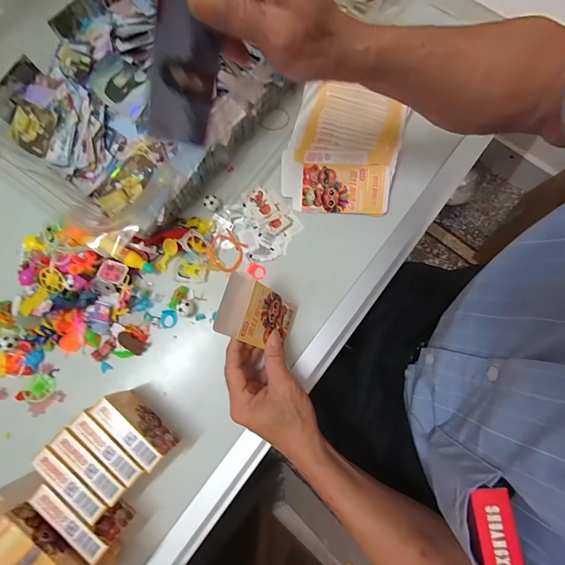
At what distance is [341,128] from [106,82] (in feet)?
1.033

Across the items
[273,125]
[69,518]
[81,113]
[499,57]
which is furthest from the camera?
[273,125]

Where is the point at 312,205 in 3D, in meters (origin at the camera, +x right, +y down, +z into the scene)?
(0.042, -0.110, 0.441)

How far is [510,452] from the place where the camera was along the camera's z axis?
203 millimetres

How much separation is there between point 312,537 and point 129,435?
1.985ft

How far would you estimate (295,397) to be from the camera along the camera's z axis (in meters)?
0.328

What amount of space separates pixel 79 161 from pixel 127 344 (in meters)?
0.242

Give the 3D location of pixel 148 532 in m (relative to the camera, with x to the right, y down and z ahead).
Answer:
(-0.155, 0.289, 0.361)

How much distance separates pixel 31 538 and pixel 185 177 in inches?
15.43

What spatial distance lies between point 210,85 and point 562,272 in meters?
0.301

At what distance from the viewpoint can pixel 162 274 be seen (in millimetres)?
427

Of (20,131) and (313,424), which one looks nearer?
(313,424)

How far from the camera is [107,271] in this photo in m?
0.399

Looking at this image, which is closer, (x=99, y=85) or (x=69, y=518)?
(x=69, y=518)

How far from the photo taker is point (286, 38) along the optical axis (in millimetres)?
216

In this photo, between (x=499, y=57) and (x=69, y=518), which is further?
(x=69, y=518)

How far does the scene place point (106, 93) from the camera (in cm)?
40.4

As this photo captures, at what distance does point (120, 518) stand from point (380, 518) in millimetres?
276

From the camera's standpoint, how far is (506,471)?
0.200 metres

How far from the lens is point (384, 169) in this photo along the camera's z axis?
0.429 m

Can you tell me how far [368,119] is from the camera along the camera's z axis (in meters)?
0.434

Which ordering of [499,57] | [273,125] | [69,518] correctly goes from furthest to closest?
[273,125]
[69,518]
[499,57]

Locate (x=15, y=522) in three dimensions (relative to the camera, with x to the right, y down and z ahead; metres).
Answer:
(-0.250, 0.224, 0.291)
